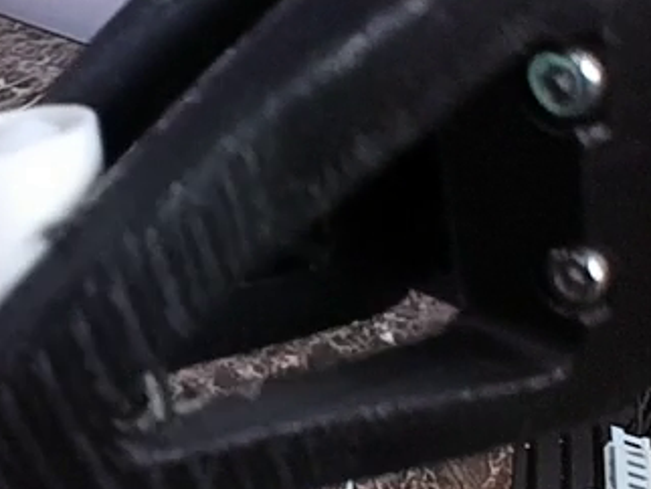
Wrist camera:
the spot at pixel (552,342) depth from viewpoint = 0.072 meters
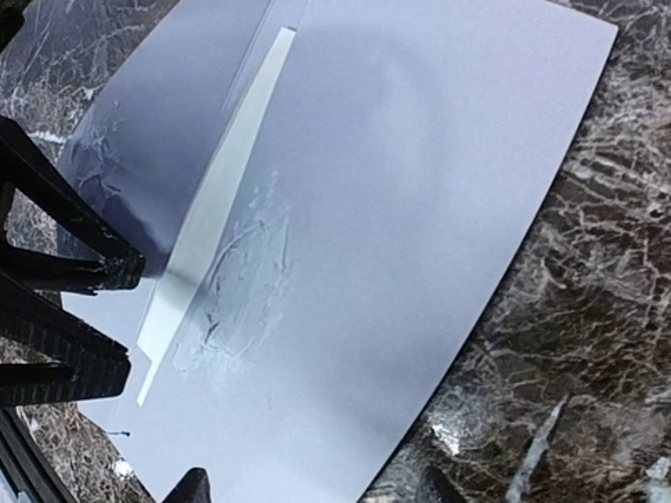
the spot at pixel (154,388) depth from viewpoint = 0.173 meters
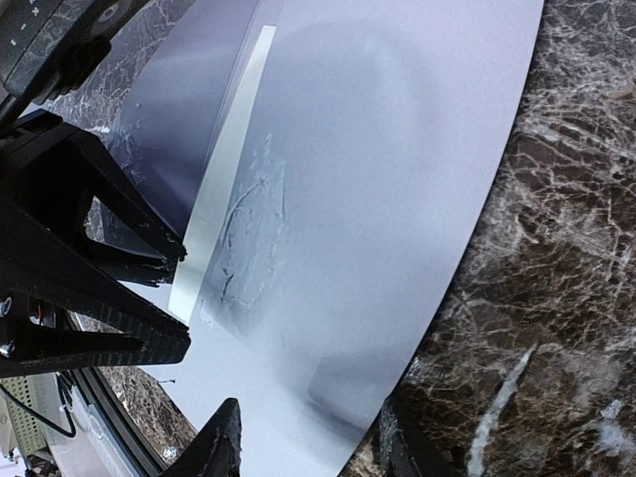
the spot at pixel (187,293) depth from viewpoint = 0.143 meters
